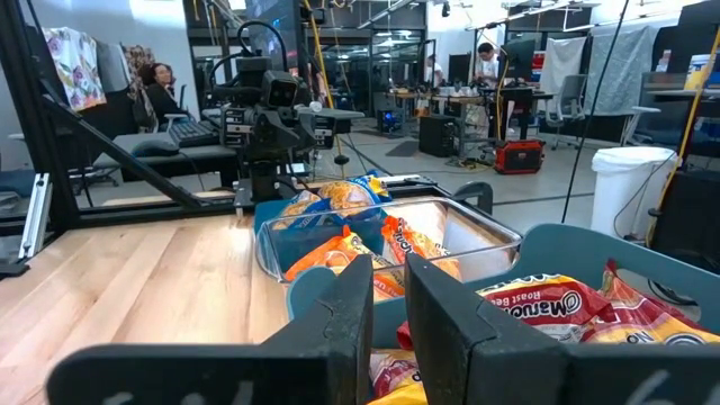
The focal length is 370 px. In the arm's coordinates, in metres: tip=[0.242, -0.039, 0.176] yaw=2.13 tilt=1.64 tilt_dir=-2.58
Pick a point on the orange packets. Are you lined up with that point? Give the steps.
Orange packets: at (336, 253)
Where the gripper would land if lowered vertically: below the picture
Offset right in the picture ≈ -0.036 m
Offset up in the picture ≈ 0.263 m
Picture right, in the arm's axes = (cos(yaw), sin(yaw)) = (cos(2.13), sin(2.13)) = (-0.531, 0.848)
Picture up, in the arm's axes = (-sin(yaw), cos(yaw)) = (-0.848, -0.531)
Move = offset right × picture right + offset up × picture up = -0.036 × (-0.531, 0.848) + 0.263 × (-0.848, -0.531) = (-0.204, -0.170) m
Goal = tip + move = (0.242, -0.039) + (-0.204, -0.170) = (0.038, -0.209) m
Distance to move = √((-0.204)² + (-0.170)²) = 0.266 m
Lined up (within 0.02 m)? 0.266 ≥ 0.02, so no
